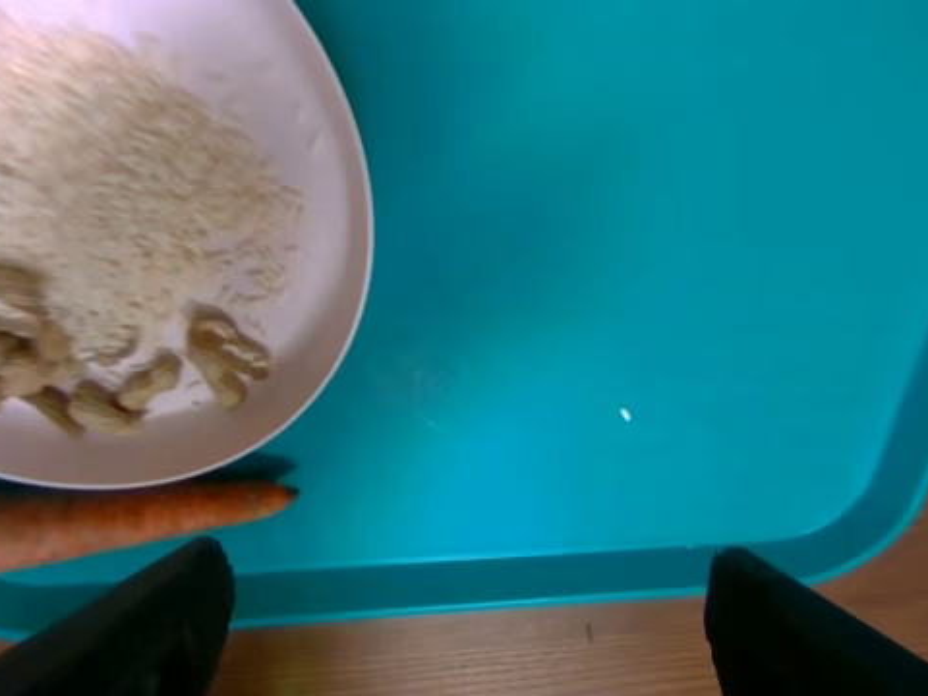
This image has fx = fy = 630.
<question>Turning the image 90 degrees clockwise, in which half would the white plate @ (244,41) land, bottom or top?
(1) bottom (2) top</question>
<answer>2</answer>
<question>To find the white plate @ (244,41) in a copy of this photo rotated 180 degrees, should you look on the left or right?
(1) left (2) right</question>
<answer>2</answer>
